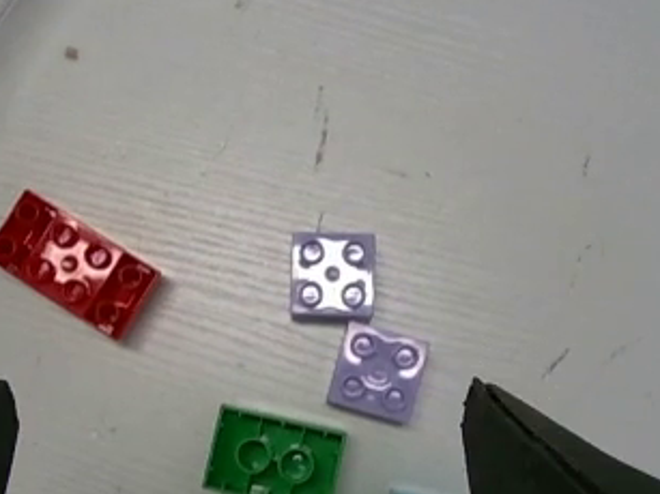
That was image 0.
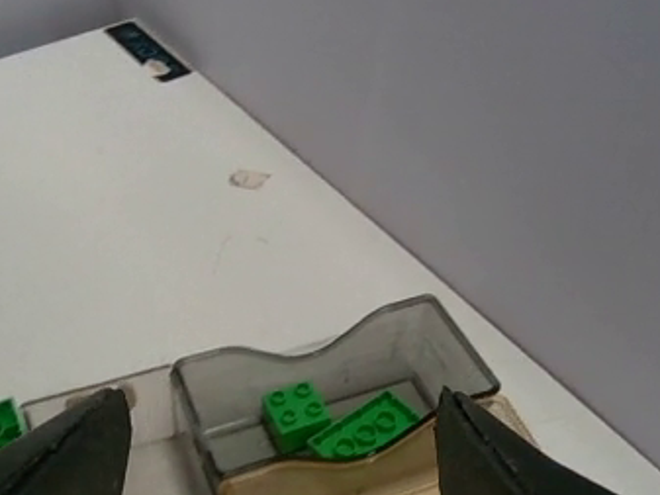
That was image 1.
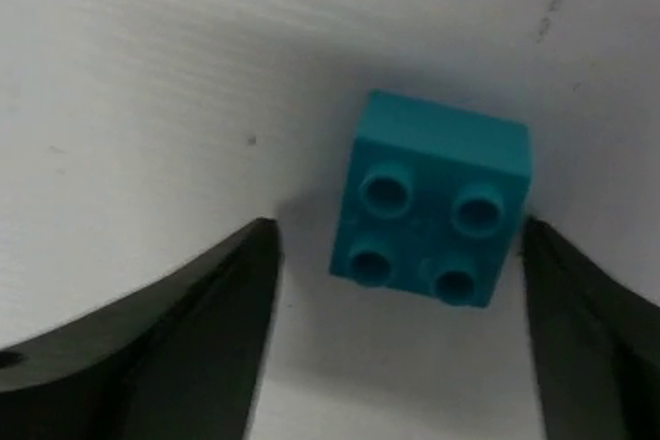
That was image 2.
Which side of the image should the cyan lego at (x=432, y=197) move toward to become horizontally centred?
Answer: left
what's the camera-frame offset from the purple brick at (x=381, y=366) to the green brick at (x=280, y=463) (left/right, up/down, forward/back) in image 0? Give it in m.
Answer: 0.037 metres left / 0.035 metres down / 0.004 metres back
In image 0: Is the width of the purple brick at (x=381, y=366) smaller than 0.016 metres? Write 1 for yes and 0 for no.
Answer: 0
